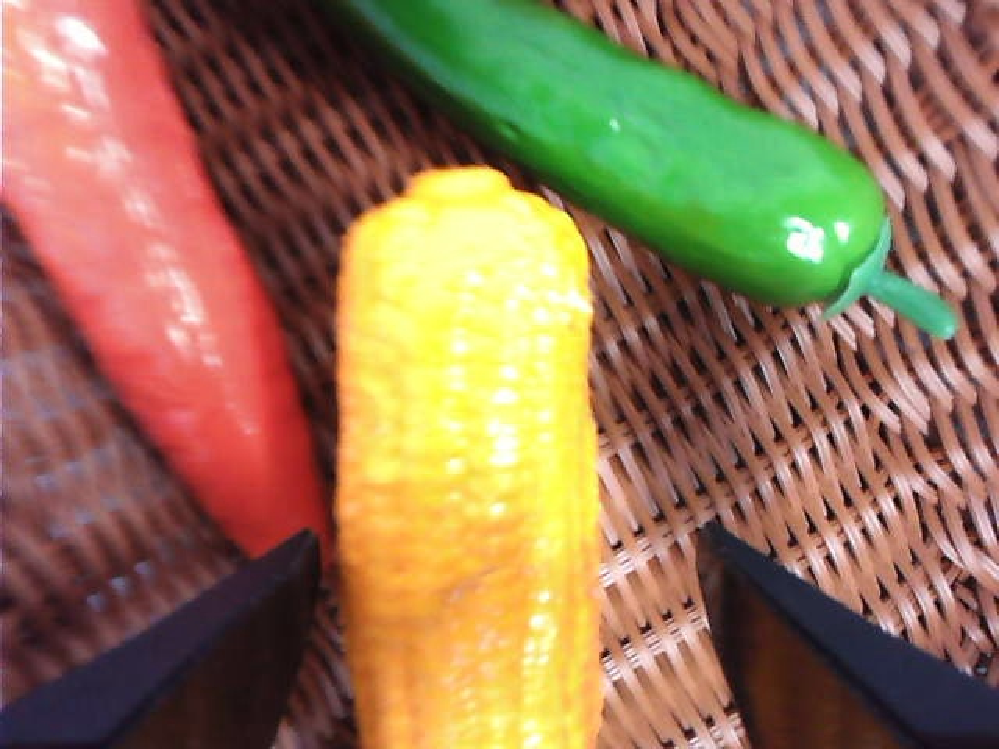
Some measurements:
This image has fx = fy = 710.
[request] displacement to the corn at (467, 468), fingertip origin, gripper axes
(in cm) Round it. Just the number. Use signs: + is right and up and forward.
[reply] [-1, +2, -1]
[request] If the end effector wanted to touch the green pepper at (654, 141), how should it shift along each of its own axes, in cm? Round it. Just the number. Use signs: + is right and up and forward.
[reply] [+3, +7, +4]
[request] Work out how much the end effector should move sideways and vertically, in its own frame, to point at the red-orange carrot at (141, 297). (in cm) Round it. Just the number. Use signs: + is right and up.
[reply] [-7, +4]
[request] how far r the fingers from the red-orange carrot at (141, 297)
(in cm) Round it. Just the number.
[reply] 8
